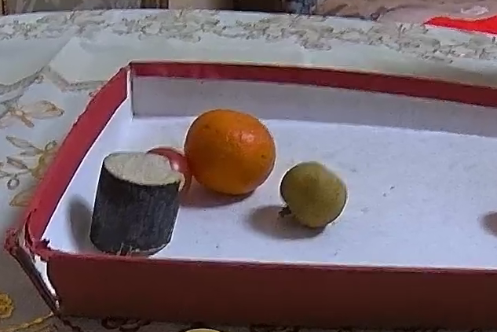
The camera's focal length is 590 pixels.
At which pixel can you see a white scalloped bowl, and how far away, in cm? I can't spot any white scalloped bowl.
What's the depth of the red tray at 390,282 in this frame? Around 18.7 centimetres.
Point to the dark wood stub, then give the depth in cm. 135,205, 22.7 centimetres
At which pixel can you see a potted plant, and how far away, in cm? I can't see the potted plant here.
